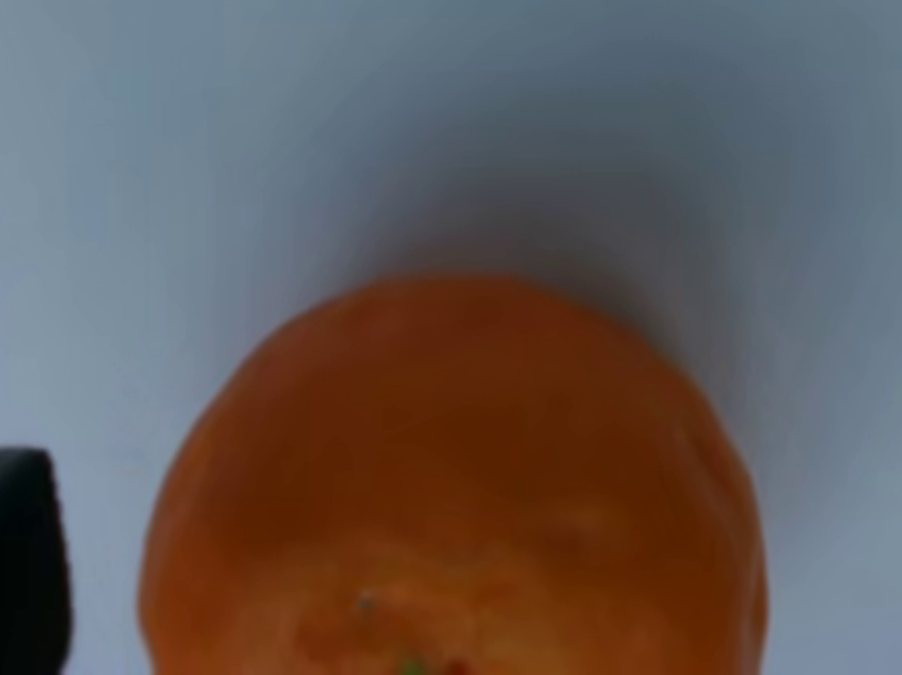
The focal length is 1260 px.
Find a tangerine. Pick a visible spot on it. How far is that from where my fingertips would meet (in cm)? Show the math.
Where the fingertips would meet: at (557, 506), depth ≈ 12.0 cm
Tangerine: at (453, 486), depth ≈ 13.0 cm
Forward = object depth - fingertip depth = 13.0 - 12.0 = 1.0 cm
Right of the fingertips ≈ -1.0 cm
Down from the fingertips ≈ 0.1 cm
Straight-line distance = sqrt(forward^2 + right^2 + down^2) = sqrt(1.0^2 + (-1.0)^2 + 0.1^2) = 1.4 cm
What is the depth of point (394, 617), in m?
0.128
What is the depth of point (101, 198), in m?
0.173
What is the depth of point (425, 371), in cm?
13.9
